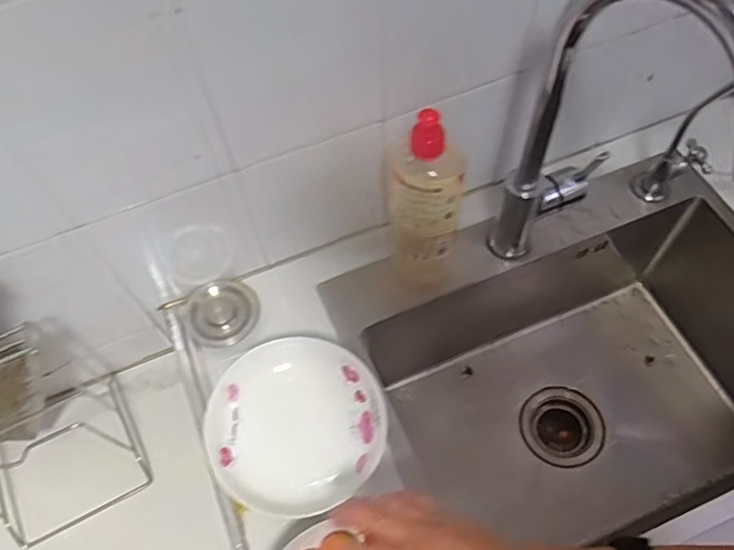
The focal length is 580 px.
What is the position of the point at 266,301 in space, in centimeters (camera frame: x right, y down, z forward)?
(-13.4, 3.7, 77.7)

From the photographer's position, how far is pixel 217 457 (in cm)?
55.4

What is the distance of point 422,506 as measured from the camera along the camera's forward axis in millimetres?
442

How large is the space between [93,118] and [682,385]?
813 mm

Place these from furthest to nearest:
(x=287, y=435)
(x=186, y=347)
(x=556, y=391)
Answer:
(x=556, y=391), (x=186, y=347), (x=287, y=435)

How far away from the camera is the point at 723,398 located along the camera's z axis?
0.81 metres

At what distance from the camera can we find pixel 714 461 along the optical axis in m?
0.82

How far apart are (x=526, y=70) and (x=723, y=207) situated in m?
0.34

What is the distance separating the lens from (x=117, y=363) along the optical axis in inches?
29.45

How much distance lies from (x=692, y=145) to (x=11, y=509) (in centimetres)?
91.8

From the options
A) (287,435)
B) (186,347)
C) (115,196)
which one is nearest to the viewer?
(115,196)

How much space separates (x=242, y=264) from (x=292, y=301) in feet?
0.34

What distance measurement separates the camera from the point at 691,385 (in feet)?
2.73

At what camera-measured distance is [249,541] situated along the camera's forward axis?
0.54m

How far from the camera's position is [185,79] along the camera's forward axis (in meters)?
0.45

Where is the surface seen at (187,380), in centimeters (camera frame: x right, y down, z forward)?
(-19.7, 11.8, 63.1)

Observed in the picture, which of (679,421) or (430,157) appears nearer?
(430,157)

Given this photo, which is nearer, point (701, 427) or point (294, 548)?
point (294, 548)

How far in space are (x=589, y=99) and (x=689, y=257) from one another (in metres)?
0.27

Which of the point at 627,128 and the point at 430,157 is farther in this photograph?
the point at 627,128

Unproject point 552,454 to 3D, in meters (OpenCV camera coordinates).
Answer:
(0.257, 0.252, 0.799)

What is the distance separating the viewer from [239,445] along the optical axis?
57.4 cm

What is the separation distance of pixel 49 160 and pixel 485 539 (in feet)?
1.47
